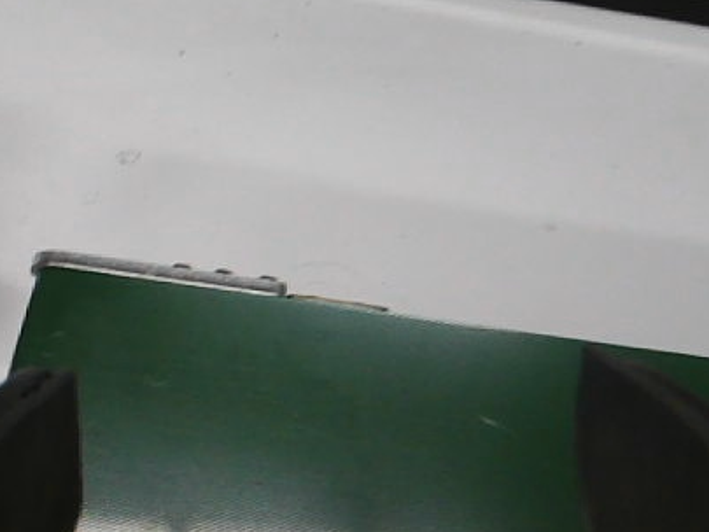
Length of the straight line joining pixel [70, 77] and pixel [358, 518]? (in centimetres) 22.9
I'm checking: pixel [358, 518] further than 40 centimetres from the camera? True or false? false
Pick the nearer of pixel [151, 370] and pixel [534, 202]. pixel [151, 370]
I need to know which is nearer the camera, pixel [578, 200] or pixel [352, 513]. pixel [352, 513]
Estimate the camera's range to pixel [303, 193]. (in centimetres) 35.8
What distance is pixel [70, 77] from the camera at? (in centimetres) 36.6
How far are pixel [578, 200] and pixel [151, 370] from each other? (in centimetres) 20.2
